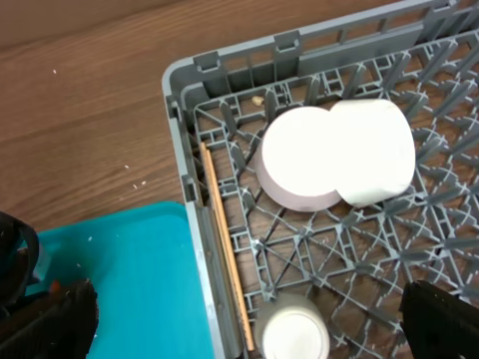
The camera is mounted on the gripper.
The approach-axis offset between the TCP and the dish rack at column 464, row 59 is 14.1 in.
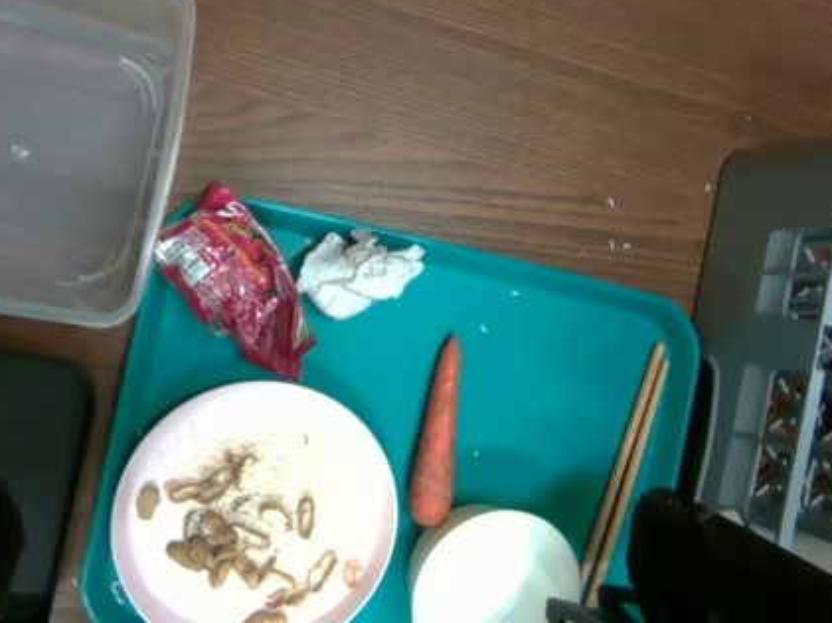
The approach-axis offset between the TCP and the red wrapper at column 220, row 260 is 11.9 in.
